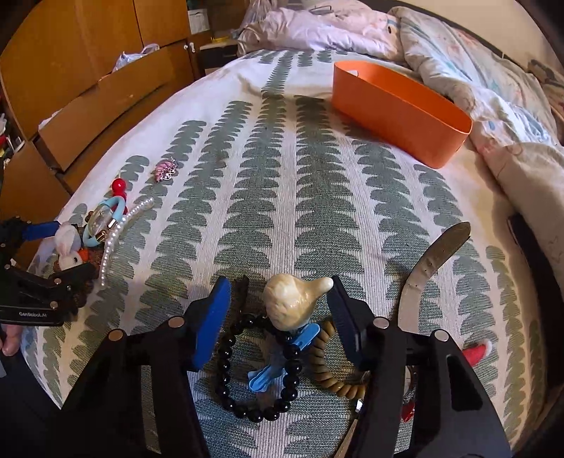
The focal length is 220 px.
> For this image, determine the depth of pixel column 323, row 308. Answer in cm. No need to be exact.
About 13 centimeters from the camera.
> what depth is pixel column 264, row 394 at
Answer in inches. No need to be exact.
The camera is 4 inches from pixel column 264, row 394.
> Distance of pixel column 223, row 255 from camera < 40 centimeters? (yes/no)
yes
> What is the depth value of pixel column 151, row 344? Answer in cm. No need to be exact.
Roughly 6 centimeters from the viewpoint.
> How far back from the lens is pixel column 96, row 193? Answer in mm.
Roughly 222 millimeters.
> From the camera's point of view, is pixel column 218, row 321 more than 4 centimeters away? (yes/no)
yes
